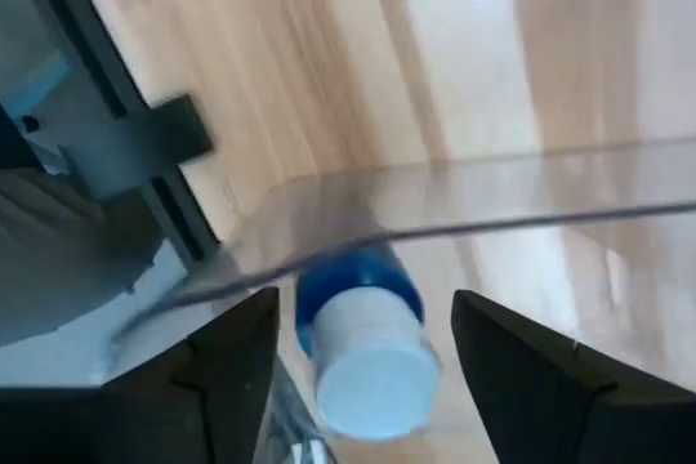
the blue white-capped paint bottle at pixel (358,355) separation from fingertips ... 0.032 meters
